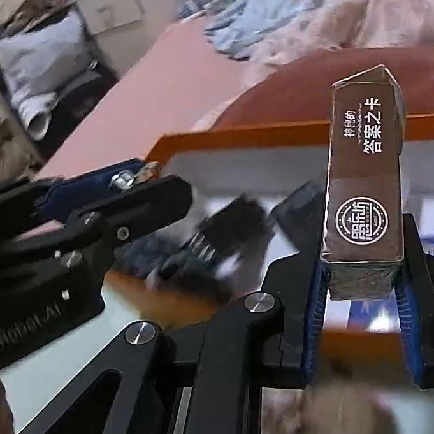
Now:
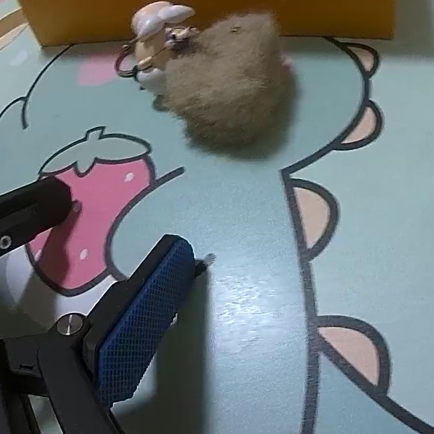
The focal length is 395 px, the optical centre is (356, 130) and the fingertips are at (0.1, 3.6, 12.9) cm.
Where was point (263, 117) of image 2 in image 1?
out of view
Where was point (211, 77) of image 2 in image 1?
out of view
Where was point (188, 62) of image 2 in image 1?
out of view
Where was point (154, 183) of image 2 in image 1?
out of view
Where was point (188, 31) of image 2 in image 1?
[302, 415]
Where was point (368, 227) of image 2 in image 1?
out of view
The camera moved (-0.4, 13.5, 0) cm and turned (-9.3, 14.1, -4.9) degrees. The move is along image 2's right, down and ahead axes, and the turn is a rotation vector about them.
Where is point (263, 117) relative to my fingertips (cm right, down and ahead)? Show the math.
Same point in image 1: out of view, so can't triangulate
Estimated depth ≈ 13.6 cm
Right of the camera = (x − centre x) × depth ÷ focal length = (263 − 356) × 13.6 ÷ 395 = -3.2 cm
Down from the camera = (y − centre y) × depth ÷ focal length = (117 − 130) × 13.6 ÷ 395 = -0.4 cm
Offset = (right, down, depth) − fingertips = (-3.2, -0.4, 13.6) − (0.1, 3.6, 12.9) = (-3.3, -4.0, 0.7) cm
Between the fingers? no
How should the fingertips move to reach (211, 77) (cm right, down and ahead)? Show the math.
Same point in image 1: out of view, so can't triangulate
Estimated depth ≈ 13.0 cm
Right of the camera ≈ -5.1 cm
Down from the camera ≈ -1.8 cm
Offset = (right, down, depth) − fingertips = (-5.1, -1.8, 13.0) − (0.1, 3.6, 12.9) = (-5.2, -5.4, 0.1) cm
Between the fingers? no
